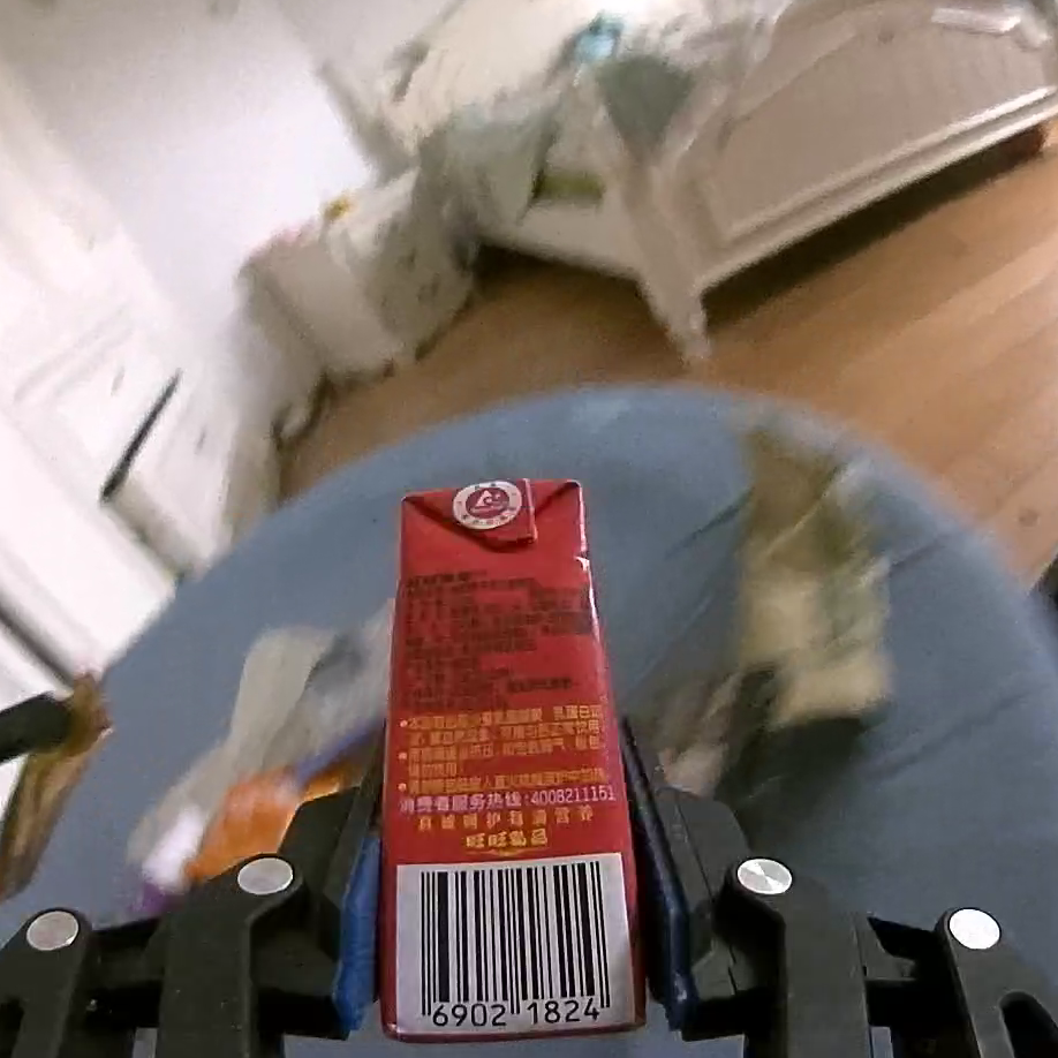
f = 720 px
### Hey, how wide's the red carton?
roughly 1.3 in

### What's the depth to the blue rug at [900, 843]?
I'd estimate 6.0 in.

### How far away from the viewer does the red carton sit?
Roughly 3.8 in.

